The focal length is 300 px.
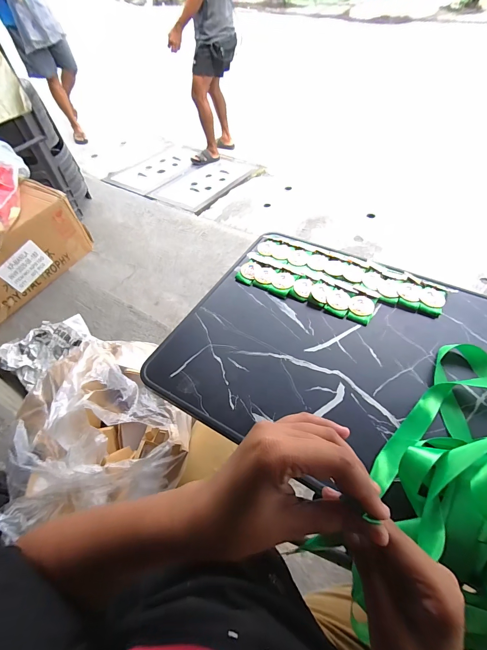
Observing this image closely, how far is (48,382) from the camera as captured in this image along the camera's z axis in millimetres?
546

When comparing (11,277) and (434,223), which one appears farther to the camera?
(434,223)

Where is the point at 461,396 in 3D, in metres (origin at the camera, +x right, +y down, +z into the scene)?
(0.279, 0.091, 0.386)

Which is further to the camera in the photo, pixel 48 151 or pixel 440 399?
pixel 48 151

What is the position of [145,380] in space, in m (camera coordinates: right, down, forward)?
(-0.135, 0.076, 0.416)

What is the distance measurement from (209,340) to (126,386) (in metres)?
0.22

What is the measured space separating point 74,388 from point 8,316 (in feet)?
2.80

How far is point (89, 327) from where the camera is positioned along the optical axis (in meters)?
1.06

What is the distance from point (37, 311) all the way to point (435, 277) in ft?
6.06

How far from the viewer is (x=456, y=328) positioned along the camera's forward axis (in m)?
0.45

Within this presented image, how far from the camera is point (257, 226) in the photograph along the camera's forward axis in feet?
6.33

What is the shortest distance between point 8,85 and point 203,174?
1381 millimetres

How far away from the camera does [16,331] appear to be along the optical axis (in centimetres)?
106.5

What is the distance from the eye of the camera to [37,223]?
105.4cm

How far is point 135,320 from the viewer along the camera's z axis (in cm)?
106.3

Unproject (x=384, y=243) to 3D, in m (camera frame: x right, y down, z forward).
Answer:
(0.833, -0.481, 1.779)

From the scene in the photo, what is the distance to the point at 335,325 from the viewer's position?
464 millimetres

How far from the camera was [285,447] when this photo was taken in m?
0.18

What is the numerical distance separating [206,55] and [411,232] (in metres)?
1.69

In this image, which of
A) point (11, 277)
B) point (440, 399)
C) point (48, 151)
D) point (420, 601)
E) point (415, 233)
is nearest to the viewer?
point (420, 601)

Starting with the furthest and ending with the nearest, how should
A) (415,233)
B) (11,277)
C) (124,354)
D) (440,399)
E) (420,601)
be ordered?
(415,233)
(11,277)
(124,354)
(440,399)
(420,601)

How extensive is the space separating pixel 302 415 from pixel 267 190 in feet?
7.22

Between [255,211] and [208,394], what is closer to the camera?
[208,394]
